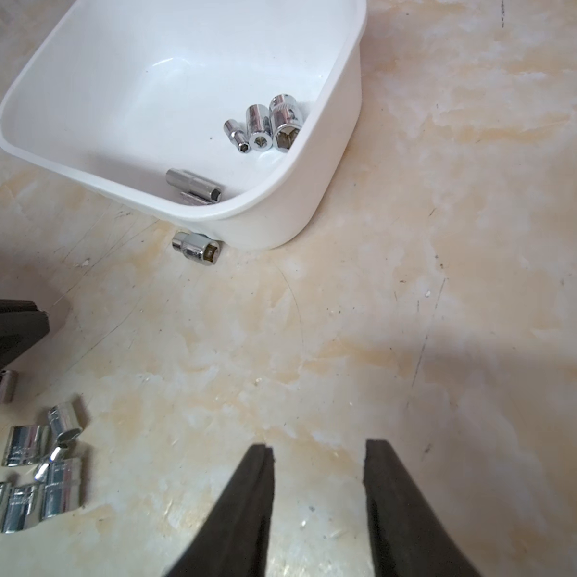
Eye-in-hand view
Operator: The short socket at (258,113) is the target. How far do I shift sideways and vertically to align?
Robot: Left: 4.1 centimetres / up: 8.7 centimetres
Operator: please estimate depth for the short socket at (258,113)
Robot: Around 23.4 centimetres
